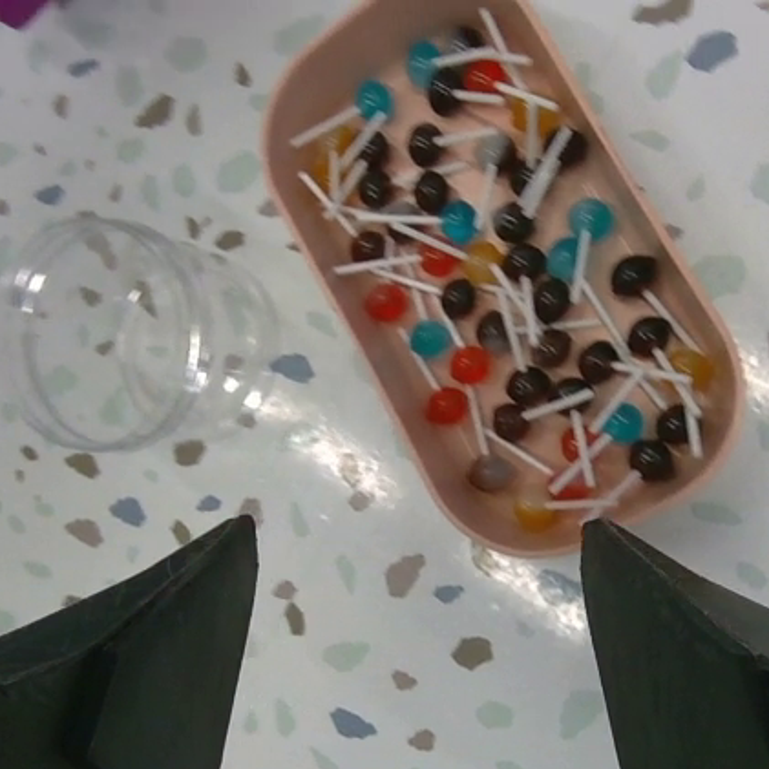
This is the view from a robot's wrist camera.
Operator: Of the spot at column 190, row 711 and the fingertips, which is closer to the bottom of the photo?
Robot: the spot at column 190, row 711
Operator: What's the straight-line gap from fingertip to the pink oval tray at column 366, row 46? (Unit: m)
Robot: 0.188 metres
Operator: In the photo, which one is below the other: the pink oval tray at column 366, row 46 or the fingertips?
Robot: the fingertips
